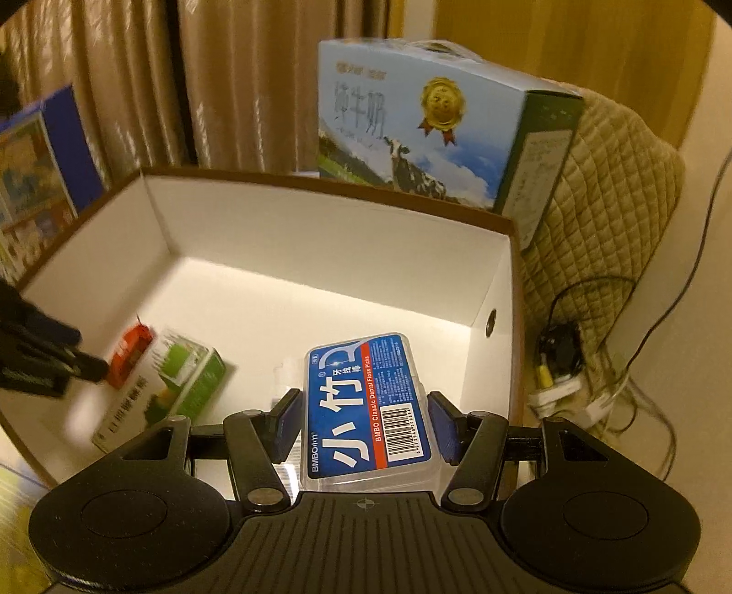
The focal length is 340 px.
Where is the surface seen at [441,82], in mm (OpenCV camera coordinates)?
(60, -187, 224)

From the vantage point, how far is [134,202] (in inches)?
10.53

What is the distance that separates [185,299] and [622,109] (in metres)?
0.633

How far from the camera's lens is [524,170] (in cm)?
23.8

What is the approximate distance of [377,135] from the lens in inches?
12.52

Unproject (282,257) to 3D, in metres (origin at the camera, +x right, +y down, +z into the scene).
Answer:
(-0.075, -0.052, 0.300)

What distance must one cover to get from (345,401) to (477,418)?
5.5cm

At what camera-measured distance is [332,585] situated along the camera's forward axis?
37 millimetres

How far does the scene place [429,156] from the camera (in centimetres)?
27.8

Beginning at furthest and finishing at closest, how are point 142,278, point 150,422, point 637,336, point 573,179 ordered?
point 637,336, point 573,179, point 142,278, point 150,422

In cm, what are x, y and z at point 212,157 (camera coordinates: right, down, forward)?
(-64.6, -66.4, 123.0)

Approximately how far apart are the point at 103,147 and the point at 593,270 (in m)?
1.877

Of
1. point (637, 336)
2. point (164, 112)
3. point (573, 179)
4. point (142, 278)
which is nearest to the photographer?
point (142, 278)

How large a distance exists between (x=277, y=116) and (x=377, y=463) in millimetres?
1383

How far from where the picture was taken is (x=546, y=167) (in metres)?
0.258

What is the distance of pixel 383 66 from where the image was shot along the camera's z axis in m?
0.260

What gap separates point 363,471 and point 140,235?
326mm

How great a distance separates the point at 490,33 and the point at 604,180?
0.280 m

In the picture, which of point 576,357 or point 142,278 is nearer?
point 142,278

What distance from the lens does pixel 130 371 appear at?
232 millimetres

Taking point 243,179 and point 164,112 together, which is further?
point 164,112

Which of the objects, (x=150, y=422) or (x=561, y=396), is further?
(x=561, y=396)

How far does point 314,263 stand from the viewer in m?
0.294
